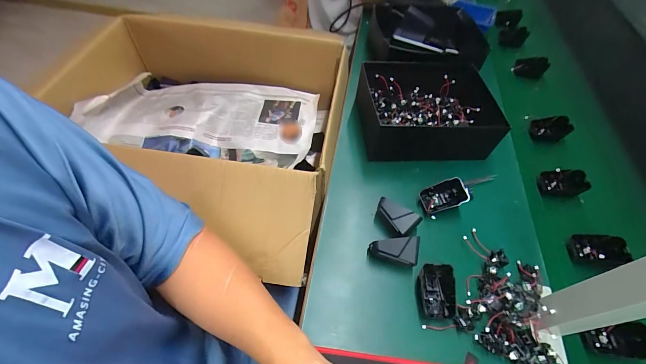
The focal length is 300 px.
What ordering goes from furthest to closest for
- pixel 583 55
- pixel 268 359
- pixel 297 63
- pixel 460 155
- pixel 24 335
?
1. pixel 583 55
2. pixel 297 63
3. pixel 460 155
4. pixel 268 359
5. pixel 24 335

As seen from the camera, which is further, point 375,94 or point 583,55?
point 583,55

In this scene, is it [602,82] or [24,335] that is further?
[602,82]

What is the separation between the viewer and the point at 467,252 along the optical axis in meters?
0.46

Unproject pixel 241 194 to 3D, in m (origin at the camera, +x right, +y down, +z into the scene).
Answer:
(-0.124, 0.019, 0.463)

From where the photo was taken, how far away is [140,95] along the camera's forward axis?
0.71m

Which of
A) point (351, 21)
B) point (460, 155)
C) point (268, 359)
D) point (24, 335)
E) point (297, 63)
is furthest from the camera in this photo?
point (351, 21)

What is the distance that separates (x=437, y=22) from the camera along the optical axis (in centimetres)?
71.3

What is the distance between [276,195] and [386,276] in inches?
8.05

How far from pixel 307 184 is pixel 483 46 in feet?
1.58

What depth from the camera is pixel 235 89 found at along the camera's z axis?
2.336 feet

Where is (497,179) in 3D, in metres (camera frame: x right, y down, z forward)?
(0.312, -0.005, 0.537)

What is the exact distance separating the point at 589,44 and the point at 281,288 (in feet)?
5.76

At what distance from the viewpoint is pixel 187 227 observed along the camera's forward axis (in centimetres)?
37.6

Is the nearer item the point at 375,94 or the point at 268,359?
the point at 268,359

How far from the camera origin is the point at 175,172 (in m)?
0.45

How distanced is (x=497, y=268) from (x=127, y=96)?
81.3 centimetres

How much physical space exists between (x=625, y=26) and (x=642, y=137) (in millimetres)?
661

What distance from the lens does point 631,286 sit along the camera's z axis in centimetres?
28.1

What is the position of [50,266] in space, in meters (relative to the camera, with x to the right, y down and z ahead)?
(-0.187, 0.058, 0.210)

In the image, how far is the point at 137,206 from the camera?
1.010 feet

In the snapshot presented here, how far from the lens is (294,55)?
0.62 meters

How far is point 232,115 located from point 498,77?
62.3 cm
